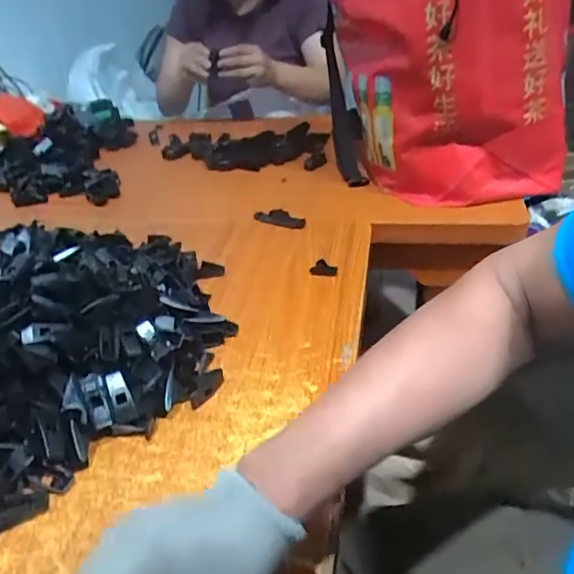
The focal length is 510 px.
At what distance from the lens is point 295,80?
116.3 cm

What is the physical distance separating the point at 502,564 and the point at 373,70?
604 mm

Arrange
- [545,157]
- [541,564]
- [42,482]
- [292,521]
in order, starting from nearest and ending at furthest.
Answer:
[292,521]
[42,482]
[541,564]
[545,157]

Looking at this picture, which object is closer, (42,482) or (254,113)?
(42,482)

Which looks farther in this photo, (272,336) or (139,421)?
(272,336)

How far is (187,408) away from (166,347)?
5.7 centimetres

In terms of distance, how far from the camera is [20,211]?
0.82 meters

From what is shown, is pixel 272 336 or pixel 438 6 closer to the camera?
pixel 272 336

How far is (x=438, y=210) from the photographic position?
70.5 centimetres

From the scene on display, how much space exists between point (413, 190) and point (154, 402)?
0.49 metres

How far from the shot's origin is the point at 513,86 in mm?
635

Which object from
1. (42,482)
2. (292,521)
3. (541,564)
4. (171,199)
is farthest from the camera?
(171,199)

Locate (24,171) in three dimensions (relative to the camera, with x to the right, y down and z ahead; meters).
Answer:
(-0.446, -0.196, 0.876)

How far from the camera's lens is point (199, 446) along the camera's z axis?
0.41 meters

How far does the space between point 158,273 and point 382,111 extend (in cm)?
38.8

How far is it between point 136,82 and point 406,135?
106.2 cm

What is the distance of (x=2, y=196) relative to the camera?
33.64 inches

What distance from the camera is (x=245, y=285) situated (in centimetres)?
58.9

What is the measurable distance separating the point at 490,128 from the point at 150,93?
1.19 metres

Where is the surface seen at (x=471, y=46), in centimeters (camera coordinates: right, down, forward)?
(22.1, -28.9, 61.8)

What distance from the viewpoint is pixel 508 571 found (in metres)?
0.43

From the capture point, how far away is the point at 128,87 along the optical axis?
1.49m

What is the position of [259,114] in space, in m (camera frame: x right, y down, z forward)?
(-0.065, -0.413, 1.234)
